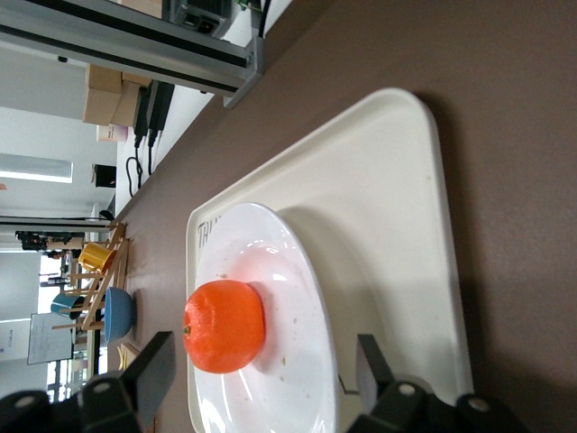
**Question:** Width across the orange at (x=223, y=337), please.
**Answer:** About 6.3 centimetres, judging by the image.

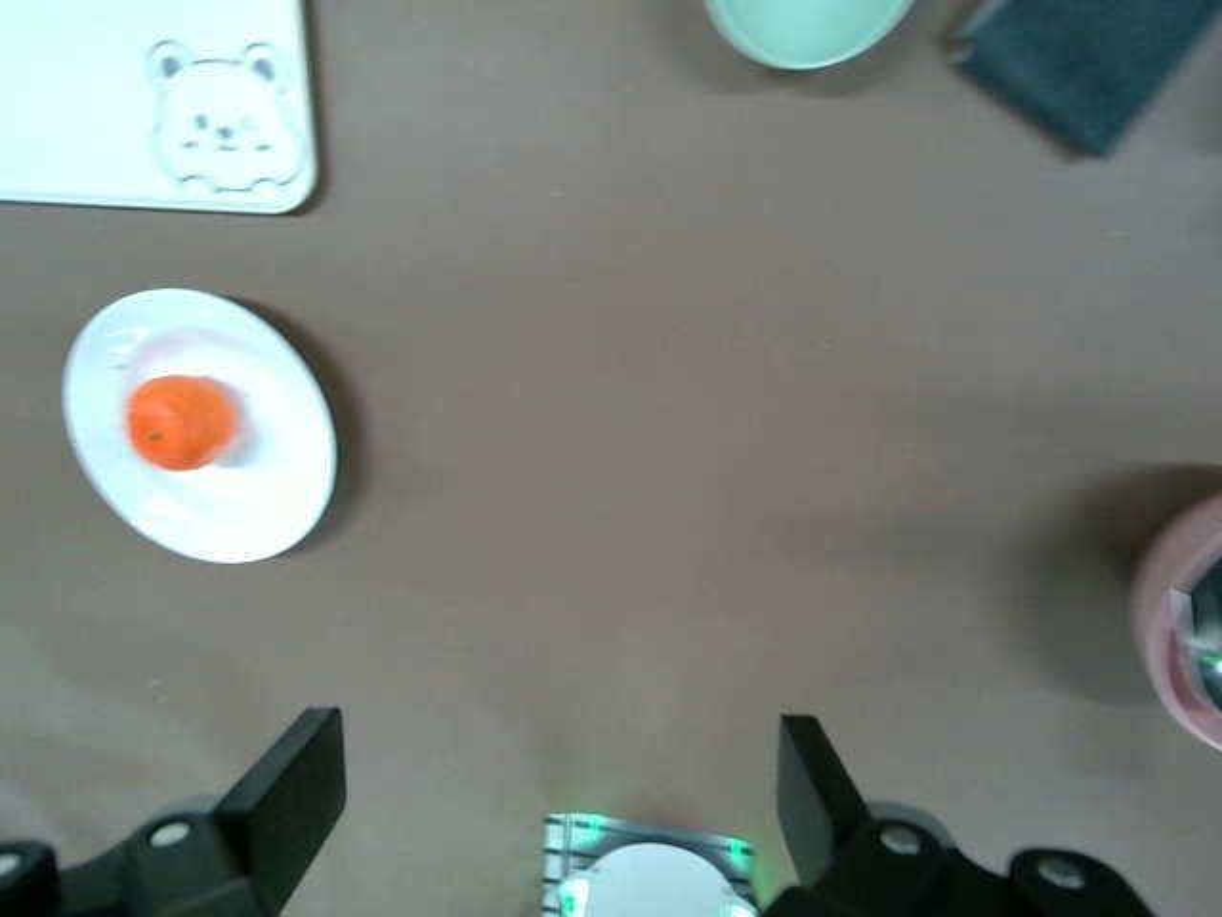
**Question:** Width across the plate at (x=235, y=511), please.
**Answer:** About 22.7 centimetres, judging by the image.

